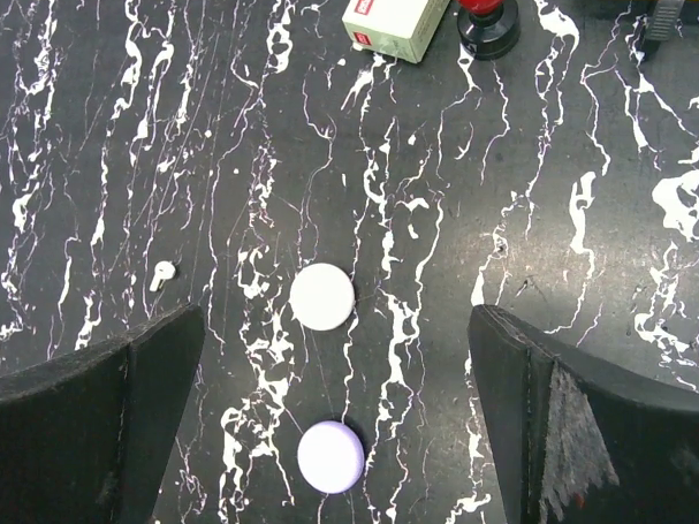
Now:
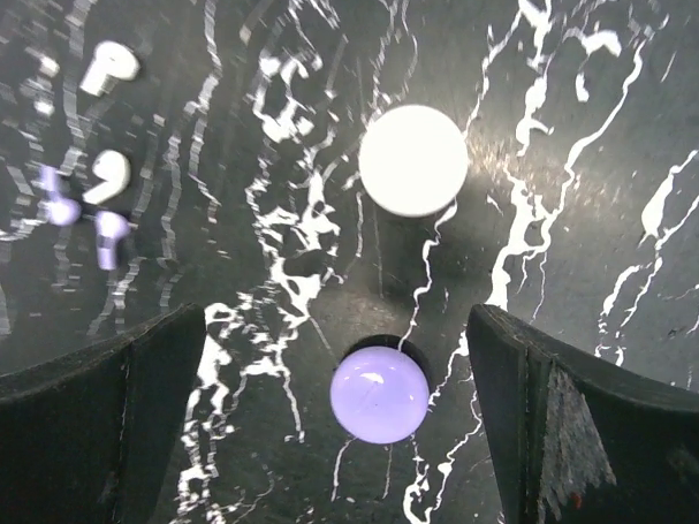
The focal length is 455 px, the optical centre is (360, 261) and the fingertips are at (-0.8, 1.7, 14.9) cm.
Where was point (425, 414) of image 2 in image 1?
[367, 469]
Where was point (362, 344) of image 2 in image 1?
[317, 421]
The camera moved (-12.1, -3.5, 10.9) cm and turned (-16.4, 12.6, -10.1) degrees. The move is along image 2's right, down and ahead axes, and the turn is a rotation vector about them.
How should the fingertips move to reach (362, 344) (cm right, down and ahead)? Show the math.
In image 1: (317, 421)
Lens distortion: small
Corrected for the turn = (317, 421) rotated by (16.4, -12.6, 10.1) degrees = (201, 271)
Parallax in x = 201 - 362 = -161 px
Pixels from centre = 201 - 360 = -159 px
Depth = (focal length * move right - pixels from centre * move ahead) / parallax = (455 * (-12.1) - (-159) * 10.9) / (-161) = (-5505.5 - (-1733.1)) / (-161) = -3772.4 / (-161) = 23.4 cm
Right of the camera = (x - centre x) * depth / focal length = (362 - 360) * 23.4 / 455 = 0.1 cm
Down from the camera = (y - centre y) * depth / focal length = (344 - 261) * 23.4 / 455 = 4.3 cm
From the fingertips = (right, down, depth) - fingertips = (0.1, 4.3, 23.4) - (-0.8, 1.7, 14.9) = (0.9, 2.6, 8.5) cm
Between the fingers? no
